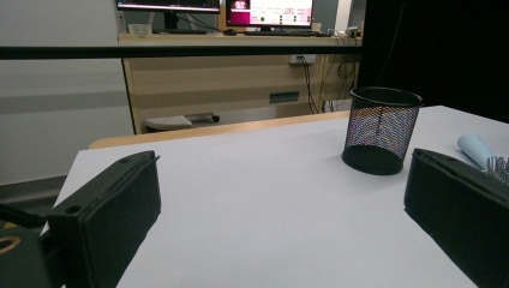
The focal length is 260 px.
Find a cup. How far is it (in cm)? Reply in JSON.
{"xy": [384, 111], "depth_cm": 30.8}
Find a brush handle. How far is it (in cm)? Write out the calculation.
Position in the image: (472, 145)
Edges: (470, 156), (484, 141)
Size in the image = √((484 - 470)² + (156 - 141)²) = 21 px
True size ≈ 3.0 cm
Distance = focal length · true size / size in the image = 260 · 3.0 / 21 = 37.1 cm
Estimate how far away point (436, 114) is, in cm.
59.6
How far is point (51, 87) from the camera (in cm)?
114.0
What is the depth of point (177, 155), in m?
0.38
